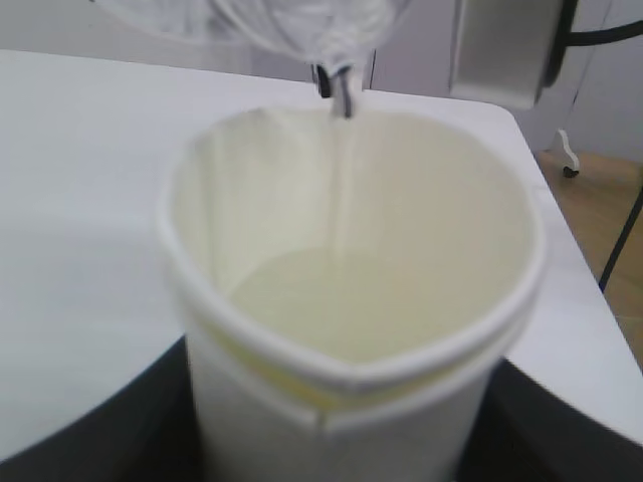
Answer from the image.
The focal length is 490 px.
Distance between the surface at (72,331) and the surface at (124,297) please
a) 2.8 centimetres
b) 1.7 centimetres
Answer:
a) 2.8 centimetres
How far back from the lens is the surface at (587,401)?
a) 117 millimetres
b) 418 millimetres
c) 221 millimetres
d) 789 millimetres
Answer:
c) 221 millimetres
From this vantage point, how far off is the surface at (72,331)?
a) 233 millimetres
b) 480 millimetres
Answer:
a) 233 millimetres
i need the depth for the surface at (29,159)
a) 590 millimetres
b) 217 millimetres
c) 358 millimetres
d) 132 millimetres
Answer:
c) 358 millimetres
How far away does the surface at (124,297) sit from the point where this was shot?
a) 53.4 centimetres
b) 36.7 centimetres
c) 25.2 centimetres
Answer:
c) 25.2 centimetres
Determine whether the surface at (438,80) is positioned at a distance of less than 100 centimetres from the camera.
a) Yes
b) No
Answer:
b) No
